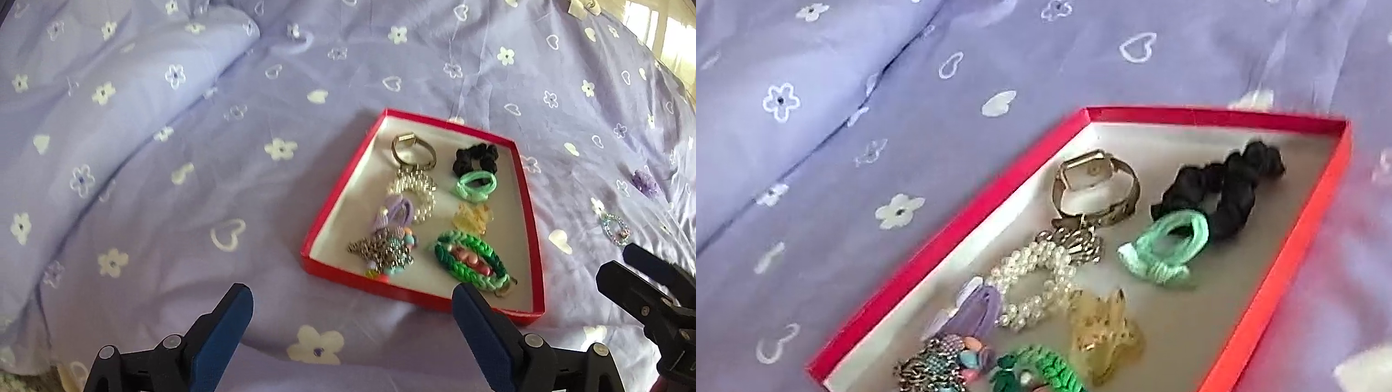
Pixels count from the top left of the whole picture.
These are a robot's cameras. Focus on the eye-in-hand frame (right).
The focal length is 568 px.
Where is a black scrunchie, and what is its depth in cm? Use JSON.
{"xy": [1228, 178], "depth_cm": 31.1}
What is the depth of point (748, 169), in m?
0.536
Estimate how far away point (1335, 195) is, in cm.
30.7
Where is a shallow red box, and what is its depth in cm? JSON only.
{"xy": [1239, 332], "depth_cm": 22.1}
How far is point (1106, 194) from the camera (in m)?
0.380
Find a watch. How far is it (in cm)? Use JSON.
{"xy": [1094, 185], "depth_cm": 39.3}
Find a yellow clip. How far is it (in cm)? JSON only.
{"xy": [1106, 342], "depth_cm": 25.1}
